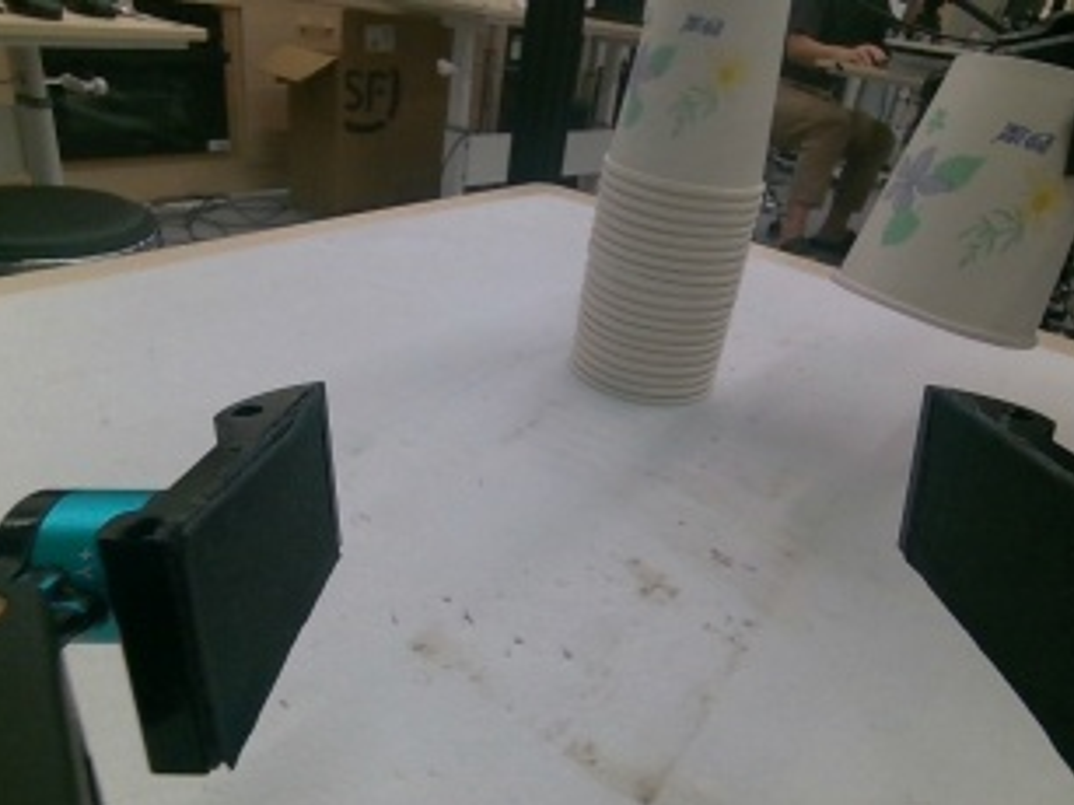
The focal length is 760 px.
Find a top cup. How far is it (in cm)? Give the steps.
Location: (704, 75)
Edge pixels: (630, 74), (771, 98)
Span in the image = sqrt((771 - 630)^2 + (98 - 74)^2) = 143 px
True span ≈ 5.8 cm
Distance = focal length * true span / span in the image = 760 * 5.8 / 143 = 30.8 cm
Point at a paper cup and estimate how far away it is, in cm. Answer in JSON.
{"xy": [963, 246], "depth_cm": 24.1}
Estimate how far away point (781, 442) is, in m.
0.341
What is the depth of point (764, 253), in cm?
66.2
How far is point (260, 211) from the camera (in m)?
2.591
